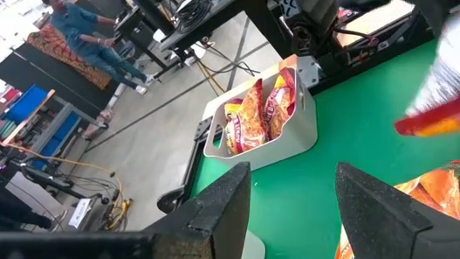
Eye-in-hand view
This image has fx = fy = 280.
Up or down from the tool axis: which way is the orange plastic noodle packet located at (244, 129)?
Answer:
Down.
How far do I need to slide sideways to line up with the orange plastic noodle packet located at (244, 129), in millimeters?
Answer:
Left by 52 millimeters.
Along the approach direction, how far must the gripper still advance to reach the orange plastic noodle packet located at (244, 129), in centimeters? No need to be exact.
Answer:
37 centimeters.
